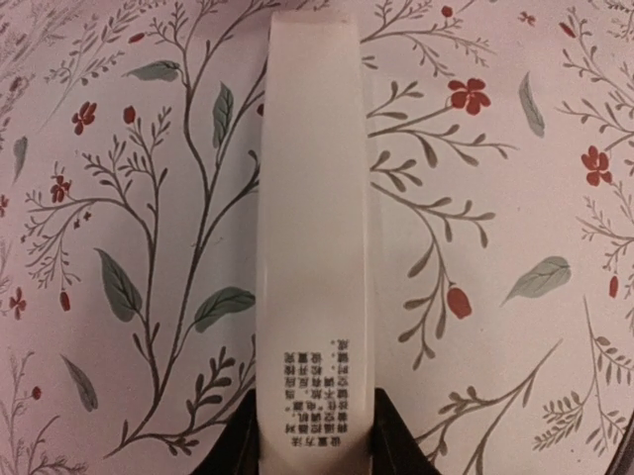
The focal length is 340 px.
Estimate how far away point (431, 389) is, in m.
0.095
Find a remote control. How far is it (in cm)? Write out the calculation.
Position in the image: (315, 228)
Edge pixels: (257, 244), (368, 242)
Apparent size = sqrt((368 - 257)^2 + (244 - 242)^2) = 111 px
True size: about 2.7 cm
Distance from the camera = focal length * true size / apparent size = 340 * 2.7 / 111 = 8.3 cm
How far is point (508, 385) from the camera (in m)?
0.093
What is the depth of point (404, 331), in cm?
10.0
